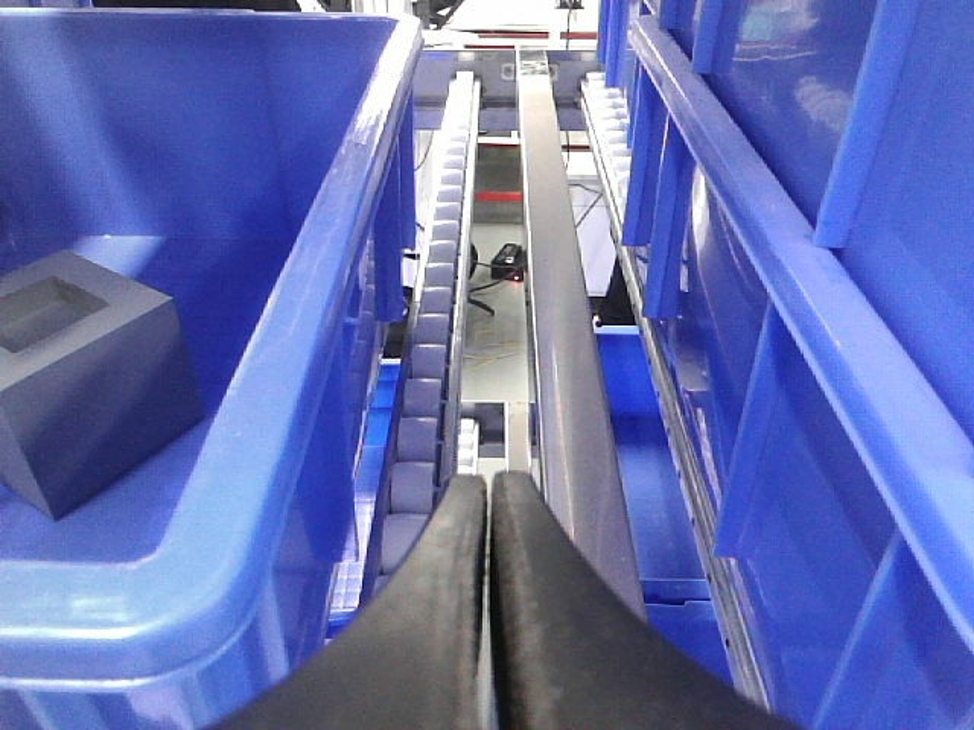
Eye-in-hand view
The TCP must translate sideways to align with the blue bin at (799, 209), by 0.12 m to the right.
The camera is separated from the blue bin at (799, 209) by 0.28 m.
